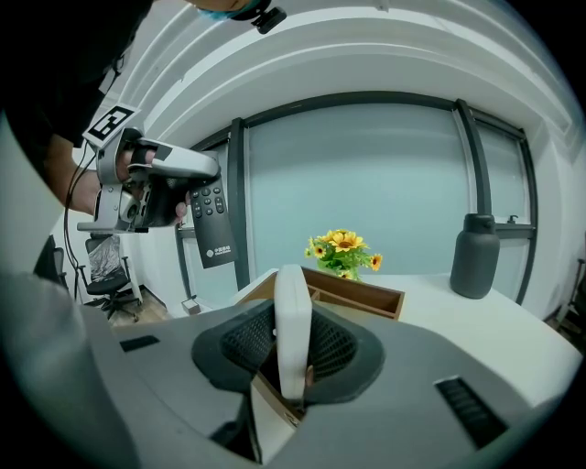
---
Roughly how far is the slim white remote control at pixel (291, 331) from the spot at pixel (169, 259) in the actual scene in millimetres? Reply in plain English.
Best guess: 1761 mm.

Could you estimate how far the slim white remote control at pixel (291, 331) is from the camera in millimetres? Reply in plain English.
81 mm, roughly.

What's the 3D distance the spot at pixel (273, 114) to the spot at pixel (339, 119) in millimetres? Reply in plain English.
Around 462 mm.

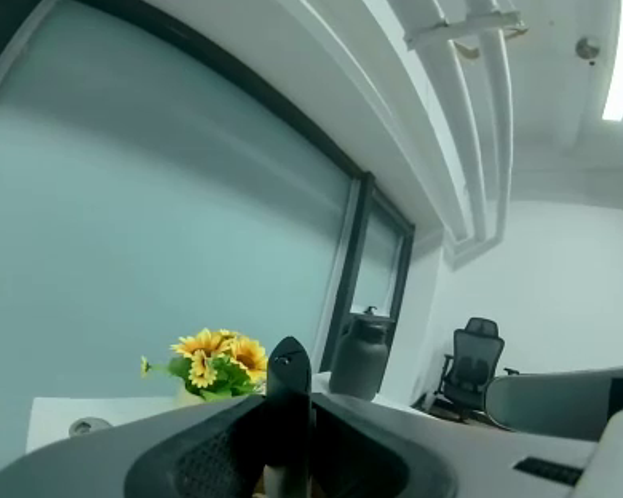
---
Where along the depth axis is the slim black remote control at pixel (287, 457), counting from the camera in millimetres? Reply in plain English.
Around 83 mm.

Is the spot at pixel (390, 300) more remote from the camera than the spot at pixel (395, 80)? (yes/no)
yes

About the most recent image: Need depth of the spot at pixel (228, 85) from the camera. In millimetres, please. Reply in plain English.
About 806 mm from the camera.

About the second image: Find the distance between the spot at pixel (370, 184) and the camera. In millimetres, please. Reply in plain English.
It's about 1410 mm away.

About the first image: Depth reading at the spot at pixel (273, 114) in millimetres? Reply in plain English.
I'd say 806 mm.

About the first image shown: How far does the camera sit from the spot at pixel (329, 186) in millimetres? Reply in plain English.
About 798 mm.

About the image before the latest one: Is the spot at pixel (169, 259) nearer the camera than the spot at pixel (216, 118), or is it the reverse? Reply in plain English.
Pretty sure it's the spot at pixel (216, 118).

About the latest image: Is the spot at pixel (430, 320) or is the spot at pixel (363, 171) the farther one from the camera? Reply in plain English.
My answer is the spot at pixel (430, 320).

